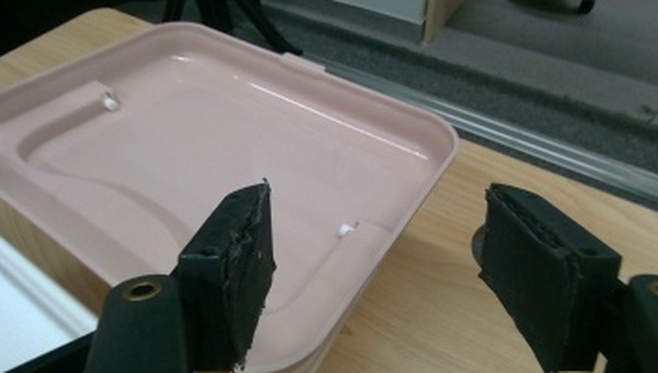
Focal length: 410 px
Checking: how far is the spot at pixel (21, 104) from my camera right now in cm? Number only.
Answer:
22.2
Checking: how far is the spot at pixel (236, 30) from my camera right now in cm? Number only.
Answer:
161.2
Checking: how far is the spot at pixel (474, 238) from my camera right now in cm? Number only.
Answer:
26.4
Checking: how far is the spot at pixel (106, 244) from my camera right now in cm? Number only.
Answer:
17.7
